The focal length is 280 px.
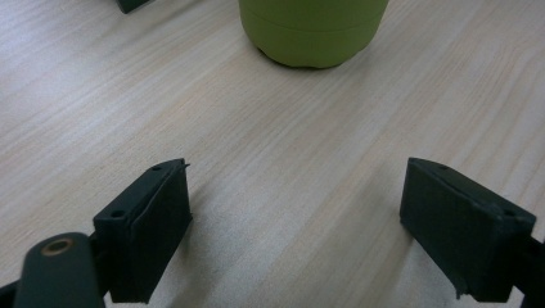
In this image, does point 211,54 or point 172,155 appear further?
point 211,54

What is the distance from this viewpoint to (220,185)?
0.110m

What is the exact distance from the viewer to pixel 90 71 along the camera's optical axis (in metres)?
0.140

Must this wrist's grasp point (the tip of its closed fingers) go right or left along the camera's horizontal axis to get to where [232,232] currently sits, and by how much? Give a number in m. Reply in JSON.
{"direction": "left", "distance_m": 0.024}

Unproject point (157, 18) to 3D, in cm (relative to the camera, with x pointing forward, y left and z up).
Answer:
(16.0, 6.7, 7.9)

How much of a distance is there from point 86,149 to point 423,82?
158mm

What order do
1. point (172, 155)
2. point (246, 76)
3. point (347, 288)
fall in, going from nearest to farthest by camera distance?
point (347, 288) < point (172, 155) < point (246, 76)

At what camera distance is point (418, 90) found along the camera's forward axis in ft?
0.442

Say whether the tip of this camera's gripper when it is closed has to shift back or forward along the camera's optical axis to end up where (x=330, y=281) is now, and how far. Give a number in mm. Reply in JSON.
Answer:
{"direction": "back", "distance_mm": 20}

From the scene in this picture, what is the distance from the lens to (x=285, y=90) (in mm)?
134

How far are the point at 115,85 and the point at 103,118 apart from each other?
20 mm

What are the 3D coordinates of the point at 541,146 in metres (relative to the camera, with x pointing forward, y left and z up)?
(0.120, -0.116, 0.003)

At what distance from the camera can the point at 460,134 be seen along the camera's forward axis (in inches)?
4.83

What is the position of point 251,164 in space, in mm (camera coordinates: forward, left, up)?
(115, 9, -4)

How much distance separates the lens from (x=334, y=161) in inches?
4.57

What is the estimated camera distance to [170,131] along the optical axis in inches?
4.83

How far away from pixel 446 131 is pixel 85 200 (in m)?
0.153

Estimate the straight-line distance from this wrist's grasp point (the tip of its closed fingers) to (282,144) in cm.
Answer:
1.4

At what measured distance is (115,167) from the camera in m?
0.114

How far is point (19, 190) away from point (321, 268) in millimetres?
120

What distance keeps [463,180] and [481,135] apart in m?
0.067

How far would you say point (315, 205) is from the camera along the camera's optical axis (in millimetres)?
106

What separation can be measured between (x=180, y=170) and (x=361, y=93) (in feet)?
0.305

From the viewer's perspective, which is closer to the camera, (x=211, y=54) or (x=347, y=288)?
(x=347, y=288)

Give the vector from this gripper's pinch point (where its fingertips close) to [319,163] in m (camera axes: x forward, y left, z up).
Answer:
(0.002, -0.010, 0.004)

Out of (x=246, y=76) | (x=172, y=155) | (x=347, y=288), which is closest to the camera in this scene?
(x=347, y=288)
